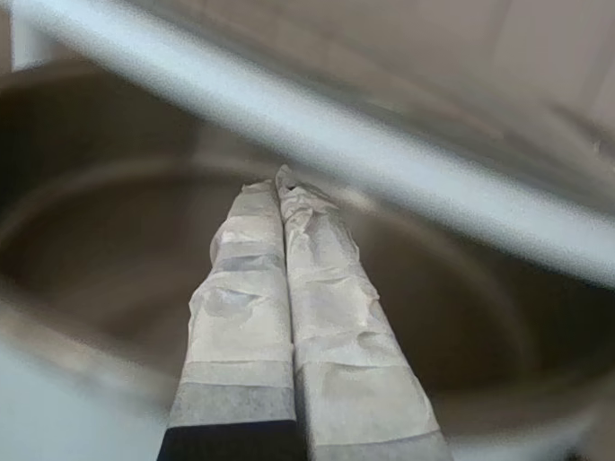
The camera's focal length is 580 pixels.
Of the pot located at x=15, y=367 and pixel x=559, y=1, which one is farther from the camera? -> pixel x=559, y=1
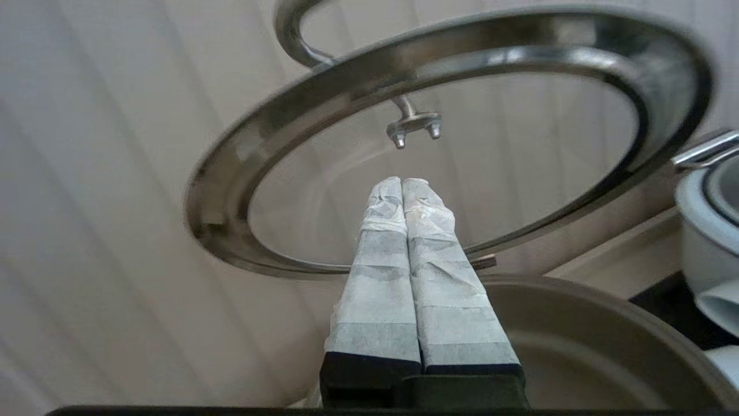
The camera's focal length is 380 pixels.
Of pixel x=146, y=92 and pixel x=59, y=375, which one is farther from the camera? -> pixel x=59, y=375
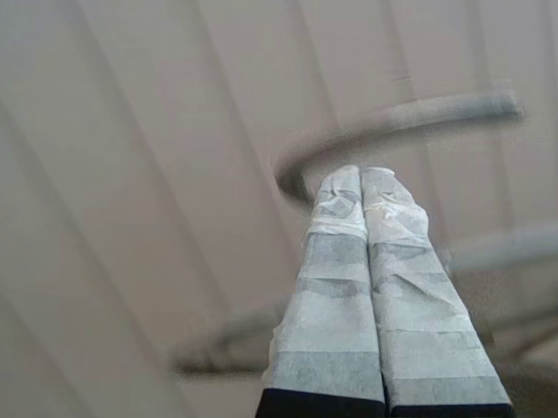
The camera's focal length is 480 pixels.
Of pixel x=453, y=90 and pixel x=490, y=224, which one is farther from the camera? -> pixel x=490, y=224
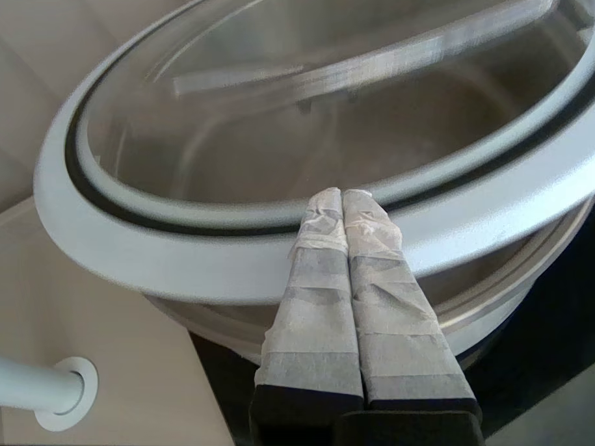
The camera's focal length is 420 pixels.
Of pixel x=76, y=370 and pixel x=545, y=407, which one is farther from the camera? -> pixel x=76, y=370
